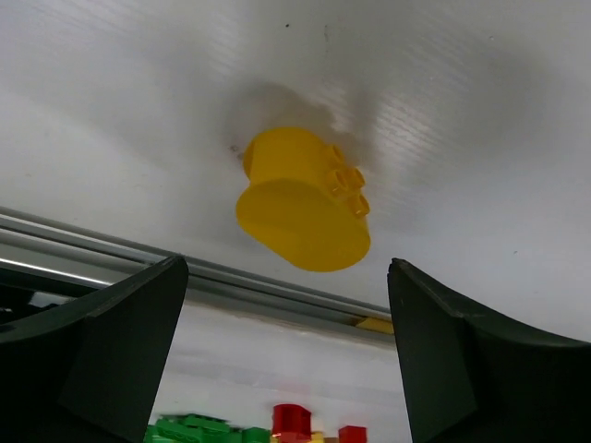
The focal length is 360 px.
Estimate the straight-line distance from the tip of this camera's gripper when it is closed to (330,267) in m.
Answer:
0.026

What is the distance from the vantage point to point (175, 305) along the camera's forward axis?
0.459 feet

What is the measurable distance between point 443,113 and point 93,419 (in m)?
0.150

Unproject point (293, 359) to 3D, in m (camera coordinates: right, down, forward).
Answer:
(-0.002, 0.117, 0.313)

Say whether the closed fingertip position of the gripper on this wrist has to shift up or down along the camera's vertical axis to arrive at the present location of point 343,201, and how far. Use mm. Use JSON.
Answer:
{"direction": "up", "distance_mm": 25}

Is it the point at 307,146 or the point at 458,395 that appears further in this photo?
the point at 307,146

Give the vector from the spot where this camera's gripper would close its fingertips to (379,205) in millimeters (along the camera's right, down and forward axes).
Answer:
(48, -26, 30)

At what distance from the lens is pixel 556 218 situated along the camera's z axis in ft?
0.611

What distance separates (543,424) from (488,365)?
1.2 cm

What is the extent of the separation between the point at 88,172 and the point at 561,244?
0.250m

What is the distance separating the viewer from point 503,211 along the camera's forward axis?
0.599 ft

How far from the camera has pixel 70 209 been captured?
0.595 ft

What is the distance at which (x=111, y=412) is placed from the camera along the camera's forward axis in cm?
9.4

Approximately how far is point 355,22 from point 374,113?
35mm

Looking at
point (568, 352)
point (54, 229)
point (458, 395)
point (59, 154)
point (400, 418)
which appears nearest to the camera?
point (568, 352)

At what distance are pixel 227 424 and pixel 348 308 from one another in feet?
1.201

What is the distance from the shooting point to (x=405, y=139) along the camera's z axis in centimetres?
15.0

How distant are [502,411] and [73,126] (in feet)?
0.549

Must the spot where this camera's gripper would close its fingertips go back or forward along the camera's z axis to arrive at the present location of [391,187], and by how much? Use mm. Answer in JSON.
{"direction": "forward", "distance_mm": 21}

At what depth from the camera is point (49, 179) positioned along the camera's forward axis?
6.54 inches

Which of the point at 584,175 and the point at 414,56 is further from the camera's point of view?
the point at 584,175

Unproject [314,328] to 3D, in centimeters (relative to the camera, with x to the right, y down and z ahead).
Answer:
(1.4, 7.7, 27.1)

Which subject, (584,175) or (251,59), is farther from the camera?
(584,175)

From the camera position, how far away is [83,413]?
82 mm

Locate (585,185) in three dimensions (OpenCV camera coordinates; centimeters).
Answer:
(13.7, -1.9, 16.9)

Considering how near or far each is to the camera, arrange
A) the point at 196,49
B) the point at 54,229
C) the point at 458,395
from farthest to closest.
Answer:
the point at 54,229 > the point at 196,49 > the point at 458,395

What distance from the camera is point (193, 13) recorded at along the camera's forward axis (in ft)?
0.374
